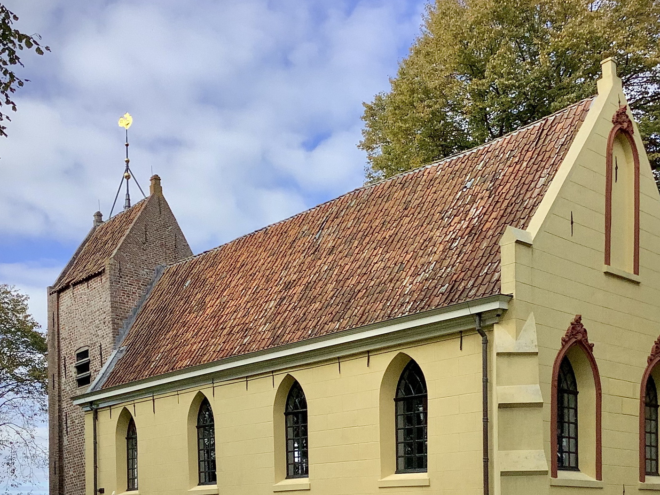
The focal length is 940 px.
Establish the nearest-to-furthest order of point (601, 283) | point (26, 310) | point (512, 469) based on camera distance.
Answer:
point (512, 469) < point (601, 283) < point (26, 310)

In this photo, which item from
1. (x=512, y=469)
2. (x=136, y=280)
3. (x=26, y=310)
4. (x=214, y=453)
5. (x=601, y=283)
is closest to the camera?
(x=512, y=469)

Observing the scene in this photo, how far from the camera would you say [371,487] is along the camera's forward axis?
767 inches

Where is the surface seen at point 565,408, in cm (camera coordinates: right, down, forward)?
(473, 324, 1874)

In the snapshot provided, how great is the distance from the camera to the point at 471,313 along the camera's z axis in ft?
57.5

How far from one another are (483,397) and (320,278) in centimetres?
703

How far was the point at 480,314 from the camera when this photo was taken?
1749 cm

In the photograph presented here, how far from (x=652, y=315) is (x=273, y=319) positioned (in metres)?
9.01

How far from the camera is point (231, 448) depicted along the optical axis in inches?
938

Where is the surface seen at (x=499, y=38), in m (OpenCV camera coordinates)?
(5.33, -6.54, 29.62)

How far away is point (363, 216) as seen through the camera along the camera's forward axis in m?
24.1

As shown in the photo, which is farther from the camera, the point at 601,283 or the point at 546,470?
the point at 601,283

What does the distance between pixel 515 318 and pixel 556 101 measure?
1320cm

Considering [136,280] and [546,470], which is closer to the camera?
[546,470]

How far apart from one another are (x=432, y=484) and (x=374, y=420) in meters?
1.98

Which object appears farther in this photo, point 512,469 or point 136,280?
point 136,280

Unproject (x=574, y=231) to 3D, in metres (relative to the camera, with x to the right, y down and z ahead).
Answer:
(4.98, -0.33, 19.09)

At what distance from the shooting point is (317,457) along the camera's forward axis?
69.1ft

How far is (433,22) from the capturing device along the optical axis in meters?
32.2

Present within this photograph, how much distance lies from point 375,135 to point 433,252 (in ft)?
53.7

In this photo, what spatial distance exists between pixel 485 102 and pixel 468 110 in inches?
27.1

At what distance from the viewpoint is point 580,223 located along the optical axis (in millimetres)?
19345

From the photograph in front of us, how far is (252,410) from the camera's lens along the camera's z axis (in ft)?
76.4
